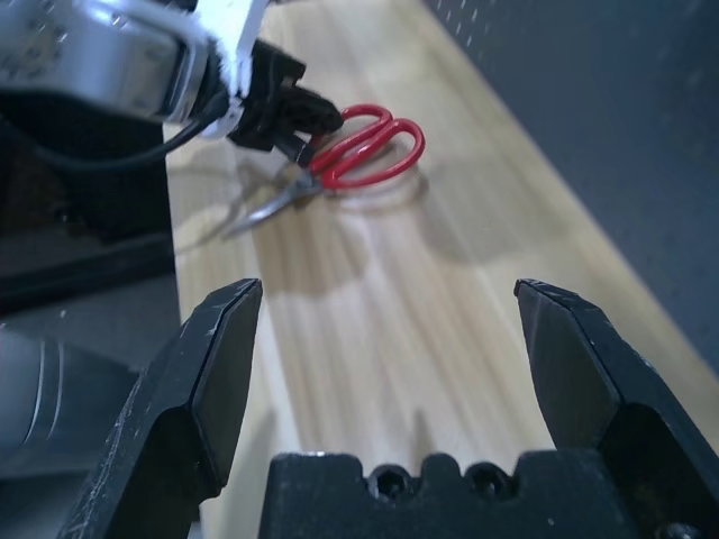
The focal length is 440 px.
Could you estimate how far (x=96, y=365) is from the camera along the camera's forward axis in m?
0.332

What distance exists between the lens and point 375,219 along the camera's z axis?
0.321 meters

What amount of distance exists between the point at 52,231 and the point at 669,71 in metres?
1.222

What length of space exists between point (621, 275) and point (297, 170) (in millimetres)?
243

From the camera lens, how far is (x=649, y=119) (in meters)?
0.256

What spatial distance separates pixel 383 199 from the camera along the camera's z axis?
1.093 feet

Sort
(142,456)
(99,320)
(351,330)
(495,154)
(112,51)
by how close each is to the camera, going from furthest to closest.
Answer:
1. (99,320)
2. (495,154)
3. (351,330)
4. (112,51)
5. (142,456)

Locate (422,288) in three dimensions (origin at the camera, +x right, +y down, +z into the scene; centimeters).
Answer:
(4.5, 1.3, 28.8)

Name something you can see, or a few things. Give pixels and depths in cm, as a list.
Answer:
- scissors (365, 147): 34.2 cm

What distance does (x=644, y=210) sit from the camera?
10.79 inches

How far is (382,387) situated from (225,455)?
0.166 meters

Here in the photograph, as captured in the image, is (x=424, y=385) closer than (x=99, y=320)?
Yes

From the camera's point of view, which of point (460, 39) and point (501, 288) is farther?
point (460, 39)

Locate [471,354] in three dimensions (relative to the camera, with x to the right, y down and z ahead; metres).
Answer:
(0.069, 0.051, 0.261)

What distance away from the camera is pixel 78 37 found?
0.673 ft

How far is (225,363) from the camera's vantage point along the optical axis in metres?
0.095

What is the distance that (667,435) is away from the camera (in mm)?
71

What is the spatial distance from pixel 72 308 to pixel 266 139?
892 millimetres
